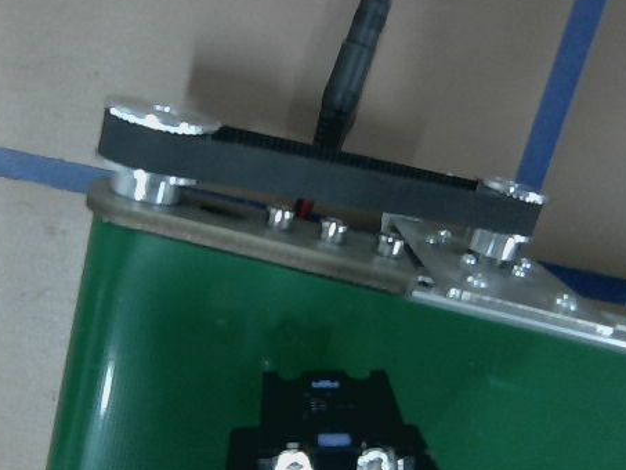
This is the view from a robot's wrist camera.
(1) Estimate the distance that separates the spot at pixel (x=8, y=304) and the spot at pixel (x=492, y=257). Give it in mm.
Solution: ~168mm.
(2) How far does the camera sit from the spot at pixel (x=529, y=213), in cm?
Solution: ~18.7cm.
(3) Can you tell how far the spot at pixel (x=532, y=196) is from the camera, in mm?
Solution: ~187mm.
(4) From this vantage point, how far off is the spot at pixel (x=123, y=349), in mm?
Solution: ~158mm.
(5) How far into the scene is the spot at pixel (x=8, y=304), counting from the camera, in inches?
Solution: ~8.9in.
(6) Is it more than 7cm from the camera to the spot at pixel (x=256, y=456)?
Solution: Yes.
